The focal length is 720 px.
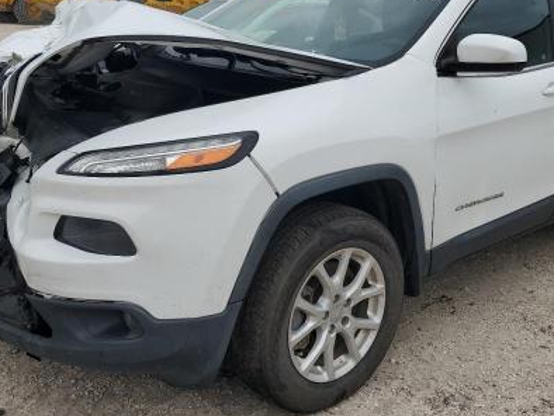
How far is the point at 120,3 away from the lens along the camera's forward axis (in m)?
2.71

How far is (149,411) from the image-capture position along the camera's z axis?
9.19 ft

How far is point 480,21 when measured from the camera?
125 inches

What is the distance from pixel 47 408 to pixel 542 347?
214 cm

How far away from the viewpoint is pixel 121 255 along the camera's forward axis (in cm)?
226

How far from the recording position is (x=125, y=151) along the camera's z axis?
229cm

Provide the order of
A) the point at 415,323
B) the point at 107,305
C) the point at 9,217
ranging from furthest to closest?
the point at 415,323, the point at 9,217, the point at 107,305

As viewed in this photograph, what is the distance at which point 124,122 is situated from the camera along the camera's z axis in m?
2.75

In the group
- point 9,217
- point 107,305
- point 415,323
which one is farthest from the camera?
point 415,323

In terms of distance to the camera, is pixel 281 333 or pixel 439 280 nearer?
pixel 281 333

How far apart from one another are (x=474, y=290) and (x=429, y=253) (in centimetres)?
103

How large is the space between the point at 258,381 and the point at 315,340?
269mm

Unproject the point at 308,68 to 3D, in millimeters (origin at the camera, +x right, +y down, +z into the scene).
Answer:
(119, -528, 2677)

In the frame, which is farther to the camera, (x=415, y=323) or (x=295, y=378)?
(x=415, y=323)

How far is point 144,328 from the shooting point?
2288 mm

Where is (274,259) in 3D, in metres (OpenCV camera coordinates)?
(-0.01, 0.17, 2.46)

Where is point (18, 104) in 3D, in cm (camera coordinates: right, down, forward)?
(-95, -38, 269)

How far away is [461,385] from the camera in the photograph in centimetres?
298

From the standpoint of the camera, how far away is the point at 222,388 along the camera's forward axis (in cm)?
294

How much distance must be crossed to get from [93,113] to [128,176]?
90 cm

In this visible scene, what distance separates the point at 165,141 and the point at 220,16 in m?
1.84

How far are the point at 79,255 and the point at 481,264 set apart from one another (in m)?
2.66

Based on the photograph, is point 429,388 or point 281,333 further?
point 429,388
